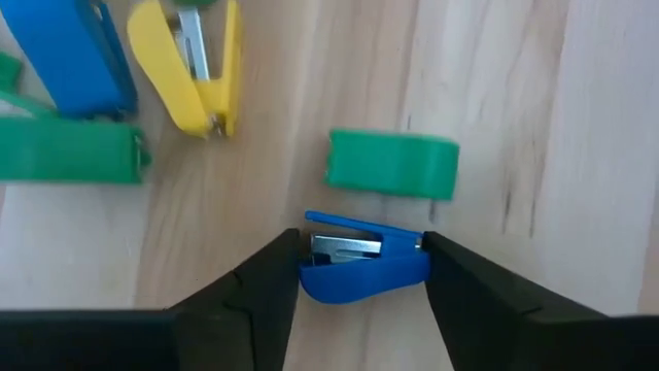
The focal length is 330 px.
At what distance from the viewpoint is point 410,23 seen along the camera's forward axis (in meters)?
0.12

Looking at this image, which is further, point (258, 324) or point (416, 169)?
point (416, 169)

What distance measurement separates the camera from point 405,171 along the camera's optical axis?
9.3 cm

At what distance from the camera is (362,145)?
0.10 meters

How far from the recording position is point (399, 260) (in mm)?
97

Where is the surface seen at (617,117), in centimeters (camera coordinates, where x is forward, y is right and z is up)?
(12.0, 10.3, 2.5)

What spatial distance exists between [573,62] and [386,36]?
6.8 cm

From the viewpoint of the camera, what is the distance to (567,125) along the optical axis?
4.68 inches

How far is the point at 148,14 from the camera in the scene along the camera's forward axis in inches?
3.61

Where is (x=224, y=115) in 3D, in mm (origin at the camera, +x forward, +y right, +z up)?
(96, -30, 20)

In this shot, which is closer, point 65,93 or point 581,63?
point 65,93

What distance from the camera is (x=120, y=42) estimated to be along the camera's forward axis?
0.11 m

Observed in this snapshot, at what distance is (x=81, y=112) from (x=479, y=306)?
0.11m

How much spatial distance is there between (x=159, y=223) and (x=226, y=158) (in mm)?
30

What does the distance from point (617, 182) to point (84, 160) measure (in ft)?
0.56

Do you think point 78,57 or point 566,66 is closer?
point 78,57

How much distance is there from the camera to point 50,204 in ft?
0.35

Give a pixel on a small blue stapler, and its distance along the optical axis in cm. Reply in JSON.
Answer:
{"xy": [366, 272], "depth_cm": 9.6}
